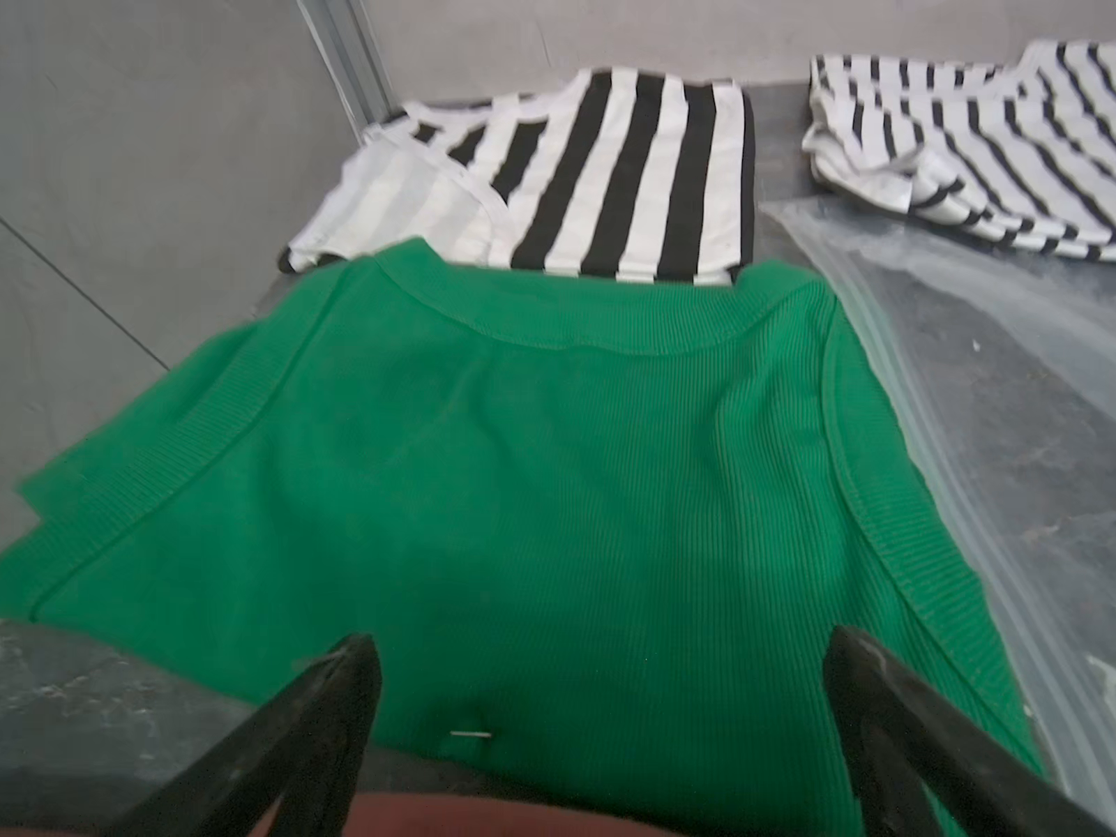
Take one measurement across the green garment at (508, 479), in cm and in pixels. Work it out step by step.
Physical span: about 18.4 cm
Edges: (490, 772), (522, 272)
Span in pixels = sqrt((522 - 490)^2 + (772 - 272)^2) = 501 px
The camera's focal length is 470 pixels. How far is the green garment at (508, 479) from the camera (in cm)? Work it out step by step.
Distance from the camera = focal length * physical span / span in pixels = 470 * 18.4 / 501 = 17.3 cm
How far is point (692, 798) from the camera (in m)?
0.110
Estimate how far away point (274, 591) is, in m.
0.151
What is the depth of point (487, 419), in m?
0.184
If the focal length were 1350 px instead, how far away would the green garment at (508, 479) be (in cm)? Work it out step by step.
Distance from the camera = focal length * physical span / span in pixels = 1350 * 18.4 / 501 = 49.6 cm
